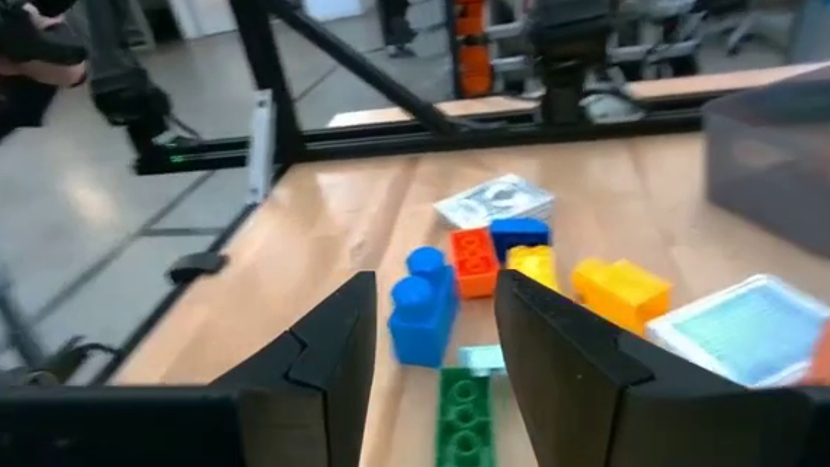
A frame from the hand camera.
Next target the green brick at (465, 422): what gripper-frame move gets the fingertips there? Round it.
Head 3cm to the right, 15cm down and 11cm forward.
What is the up/down distance the TCP must travel in the tool frame to align with the blue brick at (423, 293)? Round it.
That's 10cm down, gripper frame.
Which side of the fingers is the yellow brick at (529, 261) on, and how far over? Round it.
9cm to the right, roughly.
How much does the wrist need to advance for the fingertips to be even with the yellow brick at (529, 261)? Round it.
Estimated 22cm.
